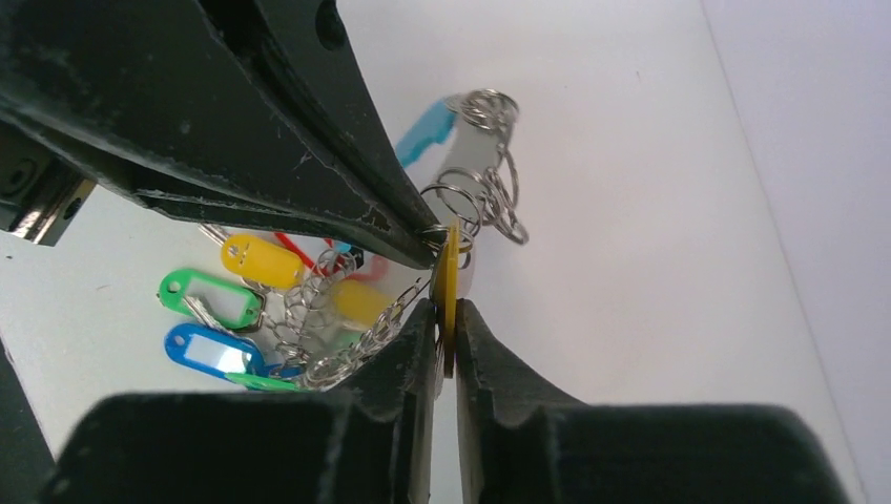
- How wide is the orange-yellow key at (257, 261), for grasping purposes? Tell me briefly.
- About 0.9 in, judging by the image.
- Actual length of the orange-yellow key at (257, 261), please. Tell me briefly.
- About 1.8 in.
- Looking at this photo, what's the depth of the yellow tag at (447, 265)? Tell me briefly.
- Around 5.2 in.
